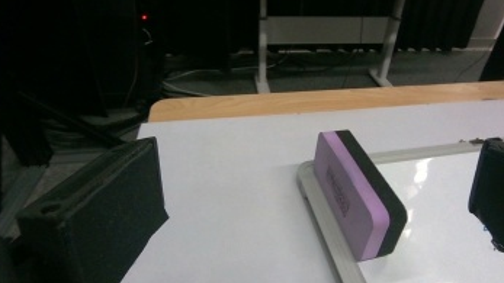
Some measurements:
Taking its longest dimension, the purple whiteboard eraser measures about 10.8 cm.
